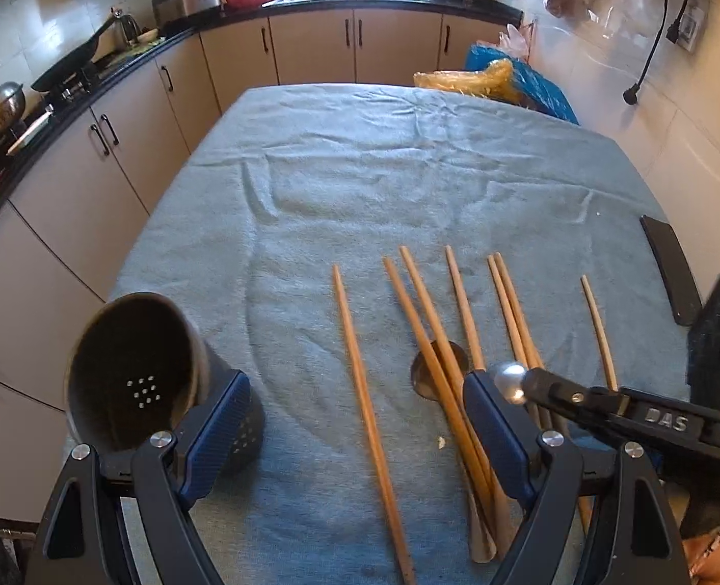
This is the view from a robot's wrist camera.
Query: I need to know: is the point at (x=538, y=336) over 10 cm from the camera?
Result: yes
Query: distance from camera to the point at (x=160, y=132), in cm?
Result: about 93.3 cm
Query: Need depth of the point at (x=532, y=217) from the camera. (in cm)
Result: about 28.0 cm
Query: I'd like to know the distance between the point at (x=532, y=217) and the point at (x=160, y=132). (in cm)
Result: about 129.0 cm
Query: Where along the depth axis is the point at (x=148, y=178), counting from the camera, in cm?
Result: about 93.5 cm
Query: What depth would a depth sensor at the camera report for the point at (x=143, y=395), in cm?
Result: about 14.2 cm
